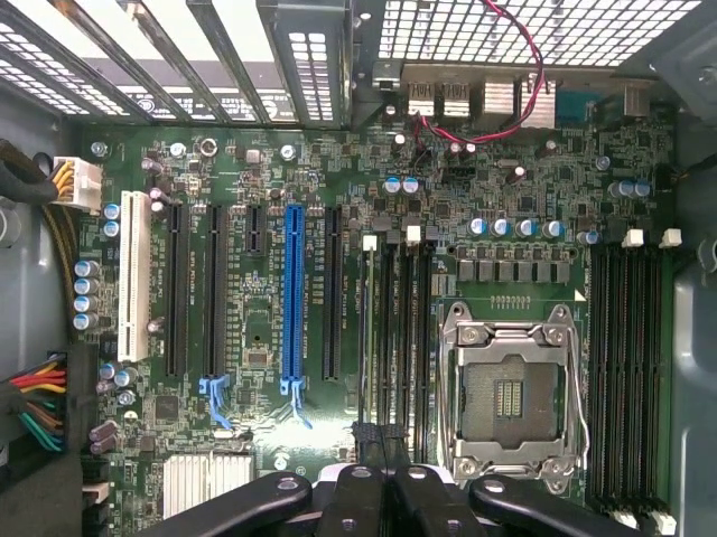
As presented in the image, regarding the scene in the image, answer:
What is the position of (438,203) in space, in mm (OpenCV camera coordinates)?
(44, -38, 240)

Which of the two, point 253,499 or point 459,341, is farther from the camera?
point 459,341

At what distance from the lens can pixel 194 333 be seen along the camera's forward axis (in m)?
0.236

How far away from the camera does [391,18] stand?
169 mm

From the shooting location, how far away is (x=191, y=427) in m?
0.236

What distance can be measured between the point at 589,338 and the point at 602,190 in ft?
0.268

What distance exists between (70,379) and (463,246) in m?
0.209

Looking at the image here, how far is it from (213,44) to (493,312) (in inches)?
7.18

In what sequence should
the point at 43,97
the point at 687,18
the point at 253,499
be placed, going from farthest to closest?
the point at 43,97 > the point at 687,18 > the point at 253,499

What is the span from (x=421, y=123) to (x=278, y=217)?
9.0 cm

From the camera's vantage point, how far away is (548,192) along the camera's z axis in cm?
24.1

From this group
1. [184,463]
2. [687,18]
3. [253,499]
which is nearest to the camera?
[253,499]

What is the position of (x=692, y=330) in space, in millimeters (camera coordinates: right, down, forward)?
(181, 31, 236)

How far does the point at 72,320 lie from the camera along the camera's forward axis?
0.757 feet

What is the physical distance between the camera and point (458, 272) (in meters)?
0.236

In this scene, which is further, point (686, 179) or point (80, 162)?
point (686, 179)

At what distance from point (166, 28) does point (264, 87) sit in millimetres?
51

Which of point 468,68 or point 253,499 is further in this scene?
point 468,68

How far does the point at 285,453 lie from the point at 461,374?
0.104 metres

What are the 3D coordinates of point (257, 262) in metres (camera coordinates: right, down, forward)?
(-0.054, -0.006, 0.237)

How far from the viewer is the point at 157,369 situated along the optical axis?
0.236 meters

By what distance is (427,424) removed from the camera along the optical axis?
0.776ft

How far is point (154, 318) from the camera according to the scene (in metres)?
0.235
